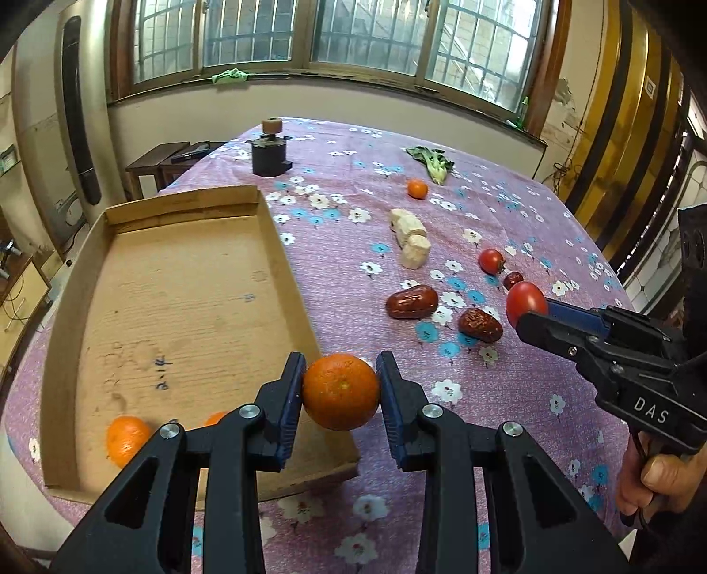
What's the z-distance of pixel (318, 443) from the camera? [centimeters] The camera is 15.6 centimetres from pixel (318, 443).
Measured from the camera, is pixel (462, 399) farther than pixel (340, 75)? no
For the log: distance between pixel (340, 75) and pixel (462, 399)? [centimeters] I'd say 144.9 centimetres.
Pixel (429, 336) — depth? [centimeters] Maybe 22.8 centimetres.
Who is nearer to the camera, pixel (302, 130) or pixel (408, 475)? The nearer one is pixel (408, 475).
